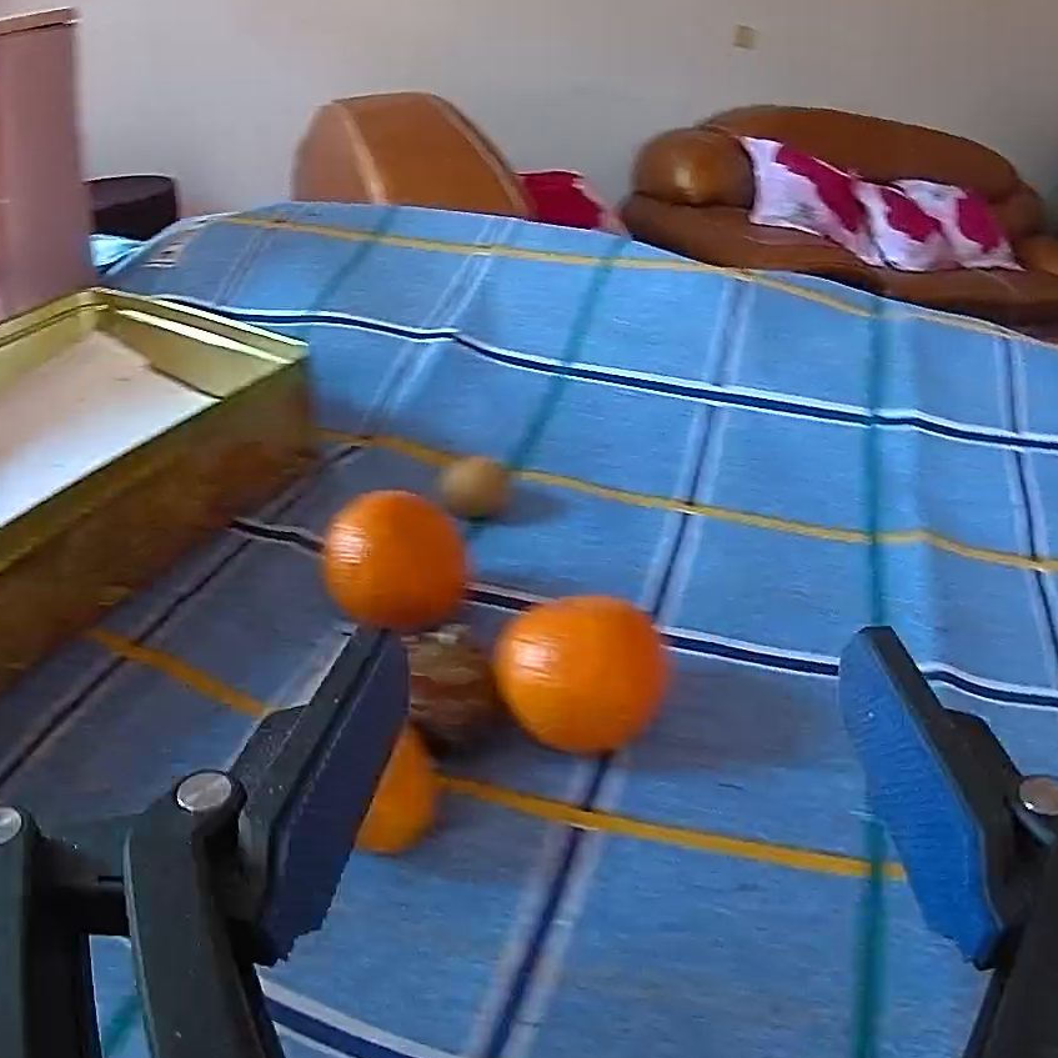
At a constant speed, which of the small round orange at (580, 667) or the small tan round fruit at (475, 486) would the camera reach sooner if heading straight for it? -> The small round orange
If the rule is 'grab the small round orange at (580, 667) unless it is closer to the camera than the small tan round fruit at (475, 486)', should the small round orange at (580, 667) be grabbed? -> No
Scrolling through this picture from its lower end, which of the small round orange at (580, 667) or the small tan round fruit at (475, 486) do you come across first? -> The small round orange
